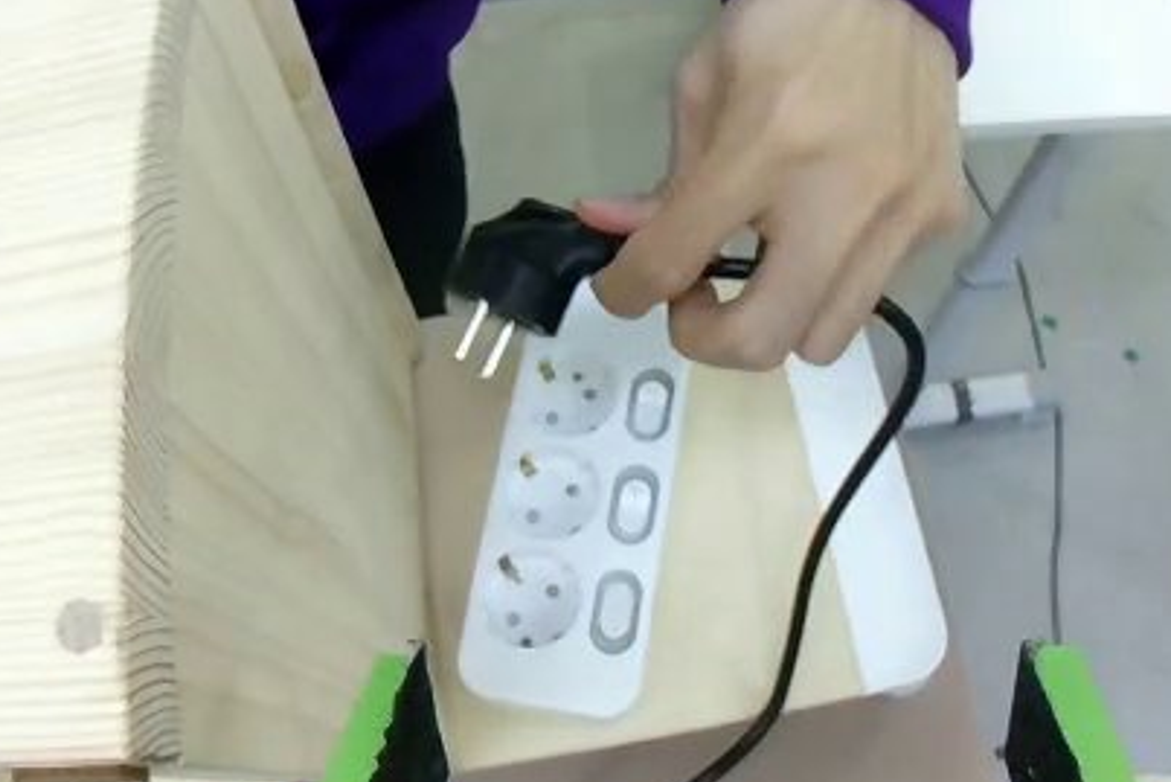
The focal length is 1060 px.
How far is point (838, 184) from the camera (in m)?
0.268
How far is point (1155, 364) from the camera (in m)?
1.507
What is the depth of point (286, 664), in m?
0.208
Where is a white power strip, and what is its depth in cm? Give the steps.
Position in the image: (576, 518)
Edges: (492, 485), (664, 513)
Size in the image = √((664 − 492)² + (513 − 485)²) = 174 px
True size ≈ 6.7 cm
Depth = focal length × true size ÷ size in the image = 1060 × 6.7 ÷ 174 = 40.8 cm
